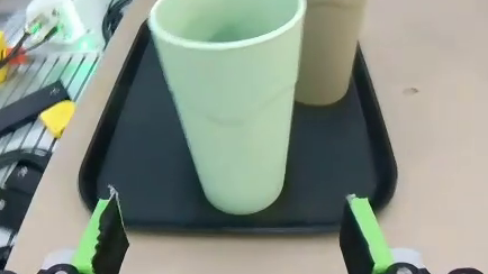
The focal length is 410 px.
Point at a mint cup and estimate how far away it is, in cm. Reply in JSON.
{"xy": [226, 30], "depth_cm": 27.8}
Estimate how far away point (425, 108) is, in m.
0.373
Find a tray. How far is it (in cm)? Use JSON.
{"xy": [341, 152], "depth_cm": 33.6}
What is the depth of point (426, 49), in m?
0.446
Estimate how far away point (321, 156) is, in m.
0.334
